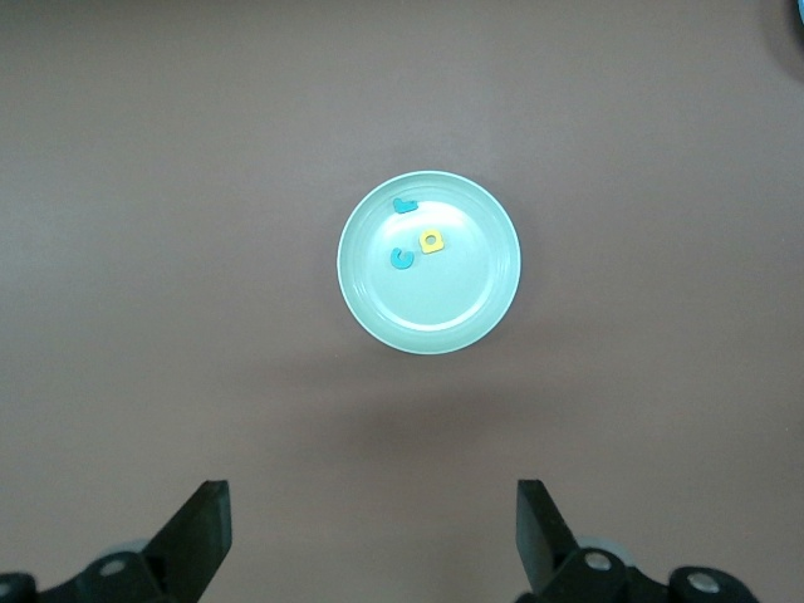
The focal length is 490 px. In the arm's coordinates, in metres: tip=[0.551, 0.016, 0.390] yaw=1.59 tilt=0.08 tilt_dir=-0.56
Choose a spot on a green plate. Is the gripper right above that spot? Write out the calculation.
Green plate: at (440, 308)
Spot straight below the gripper: (412, 306)
Offset right in the image ~ 0.031 m
Offset up in the image ~ -0.002 m
Image right, in the arm's axes = (cos(yaw), sin(yaw)) = (cos(1.59), sin(1.59)) = (-0.019, 1.000)
Image up, in the arm's axes = (-sin(yaw), cos(yaw)) = (-1.000, -0.019)
Move = offset right * image right + offset up * image up = 0.031 * (-0.019, 1.000) + (-0.002) * (-1.000, -0.019) = (0.001, 0.031) m
Target = tip + move = (0.551, 0.016) + (0.001, 0.031) = (0.552, 0.047) m
Length of the move = sqrt(0.001**2 + 0.031**2) = 0.031 m
Lined up (within 0.02 m)? 0.031 >= 0.02, so no
